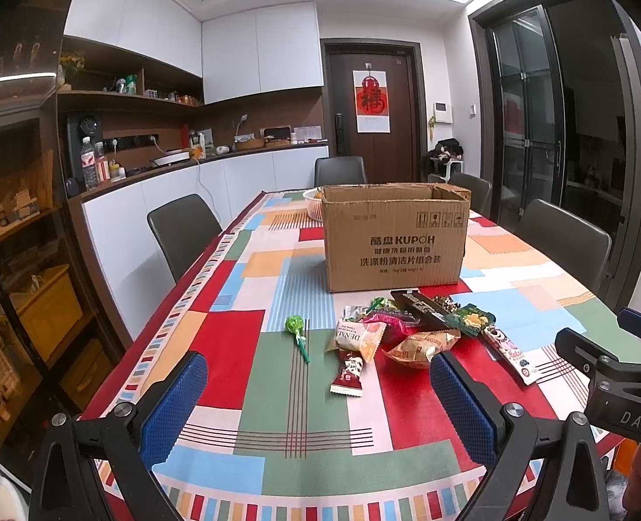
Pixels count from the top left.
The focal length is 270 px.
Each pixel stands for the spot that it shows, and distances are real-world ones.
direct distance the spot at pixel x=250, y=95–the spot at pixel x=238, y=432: 2376 mm
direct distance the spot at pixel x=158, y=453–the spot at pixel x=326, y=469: 180 mm
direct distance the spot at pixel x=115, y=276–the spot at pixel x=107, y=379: 791 mm
